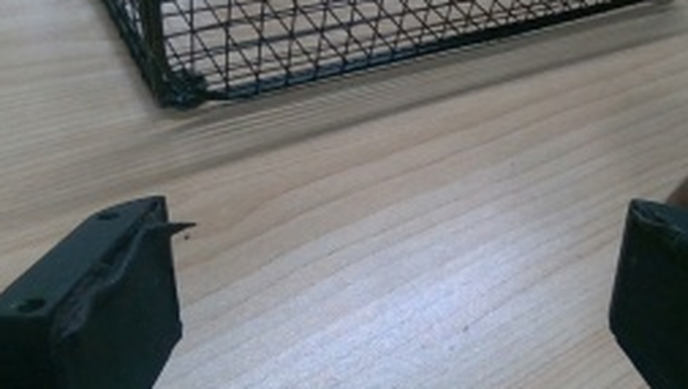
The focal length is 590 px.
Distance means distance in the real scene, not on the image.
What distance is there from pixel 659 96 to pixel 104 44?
26.2 centimetres

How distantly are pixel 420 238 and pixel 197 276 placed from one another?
0.08m

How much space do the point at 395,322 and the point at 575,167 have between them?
0.12m

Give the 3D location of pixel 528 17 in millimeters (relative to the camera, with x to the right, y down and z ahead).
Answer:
(96, -91, 311)

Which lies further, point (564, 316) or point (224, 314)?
point (564, 316)

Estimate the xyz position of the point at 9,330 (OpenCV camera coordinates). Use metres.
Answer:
(-0.038, 0.016, 0.067)

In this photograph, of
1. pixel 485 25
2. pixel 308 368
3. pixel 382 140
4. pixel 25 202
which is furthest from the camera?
pixel 485 25

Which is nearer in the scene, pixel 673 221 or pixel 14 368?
pixel 14 368

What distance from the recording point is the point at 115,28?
0.850 ft

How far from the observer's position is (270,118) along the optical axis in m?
0.24

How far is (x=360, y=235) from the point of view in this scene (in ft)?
0.69

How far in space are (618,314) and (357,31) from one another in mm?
213

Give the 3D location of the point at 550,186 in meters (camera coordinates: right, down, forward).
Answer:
(0.085, -0.003, 0.242)

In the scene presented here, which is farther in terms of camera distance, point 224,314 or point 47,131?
point 47,131

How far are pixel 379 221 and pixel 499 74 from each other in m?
0.11

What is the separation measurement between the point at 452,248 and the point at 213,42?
0.14 m

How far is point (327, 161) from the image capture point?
9.05 inches

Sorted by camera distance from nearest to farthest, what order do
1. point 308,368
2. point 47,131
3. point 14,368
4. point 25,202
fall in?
point 14,368
point 308,368
point 25,202
point 47,131

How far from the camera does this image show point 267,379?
17.0 centimetres

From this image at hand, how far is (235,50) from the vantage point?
0.26 metres

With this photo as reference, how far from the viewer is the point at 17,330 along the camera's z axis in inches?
2.64

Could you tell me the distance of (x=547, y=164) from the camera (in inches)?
9.85

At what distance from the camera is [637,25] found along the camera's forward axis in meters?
0.34
